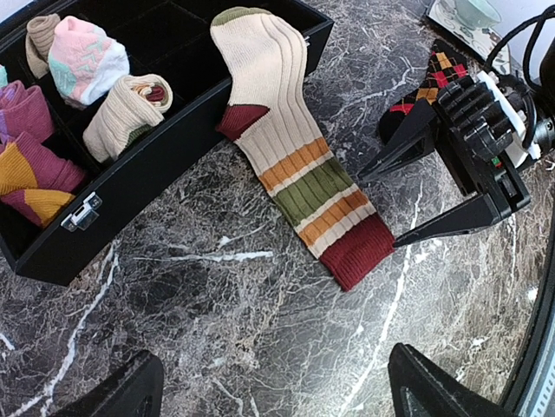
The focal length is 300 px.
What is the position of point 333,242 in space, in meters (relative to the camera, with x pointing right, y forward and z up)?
(0.054, 0.249, -0.028)

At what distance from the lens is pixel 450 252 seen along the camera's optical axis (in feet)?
0.901

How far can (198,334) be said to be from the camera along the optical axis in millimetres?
216

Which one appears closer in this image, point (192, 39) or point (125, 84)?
point (125, 84)

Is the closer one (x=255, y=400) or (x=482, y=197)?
(x=482, y=197)

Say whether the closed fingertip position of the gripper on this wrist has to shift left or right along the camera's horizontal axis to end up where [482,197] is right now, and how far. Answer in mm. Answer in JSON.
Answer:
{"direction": "right", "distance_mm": 133}

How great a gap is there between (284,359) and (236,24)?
28.5 cm

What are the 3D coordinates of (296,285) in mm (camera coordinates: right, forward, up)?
(21, 241, -63)

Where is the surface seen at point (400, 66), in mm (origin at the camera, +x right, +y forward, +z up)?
(184, 362, 203)

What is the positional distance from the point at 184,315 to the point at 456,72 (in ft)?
1.653

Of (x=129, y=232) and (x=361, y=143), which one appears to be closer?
(x=129, y=232)

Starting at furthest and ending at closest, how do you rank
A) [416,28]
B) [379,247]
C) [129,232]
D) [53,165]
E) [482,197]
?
[416,28] > [379,247] > [129,232] > [53,165] > [482,197]

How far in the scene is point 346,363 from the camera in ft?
0.734

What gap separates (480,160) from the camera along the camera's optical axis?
0.162 meters

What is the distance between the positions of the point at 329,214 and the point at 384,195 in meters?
0.069

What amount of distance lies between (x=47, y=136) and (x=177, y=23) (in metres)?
0.171

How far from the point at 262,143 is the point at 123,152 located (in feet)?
0.388

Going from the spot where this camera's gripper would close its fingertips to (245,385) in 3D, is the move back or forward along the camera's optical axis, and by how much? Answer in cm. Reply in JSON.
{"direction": "forward", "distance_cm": 11.5}

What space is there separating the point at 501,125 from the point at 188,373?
0.942ft

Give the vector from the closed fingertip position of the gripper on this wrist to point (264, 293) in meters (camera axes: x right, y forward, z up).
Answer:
(-0.007, 0.143, -0.013)

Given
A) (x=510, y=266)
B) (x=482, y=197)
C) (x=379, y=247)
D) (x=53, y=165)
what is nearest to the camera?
(x=482, y=197)

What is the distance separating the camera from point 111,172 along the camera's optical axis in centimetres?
17.0

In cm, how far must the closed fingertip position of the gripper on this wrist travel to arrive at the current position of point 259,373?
14.2

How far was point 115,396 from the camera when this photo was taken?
0.204 feet

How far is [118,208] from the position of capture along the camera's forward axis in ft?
0.668

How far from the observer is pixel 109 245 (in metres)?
0.227

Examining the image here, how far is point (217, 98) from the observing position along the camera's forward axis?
0.686ft
